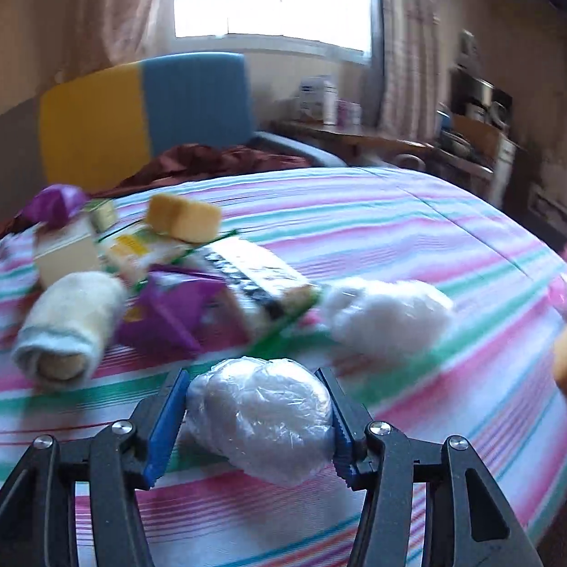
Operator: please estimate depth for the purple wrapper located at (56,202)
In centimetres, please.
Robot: Looks like 18.2 centimeters.
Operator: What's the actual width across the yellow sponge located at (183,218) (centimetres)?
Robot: roughly 3.6 centimeters
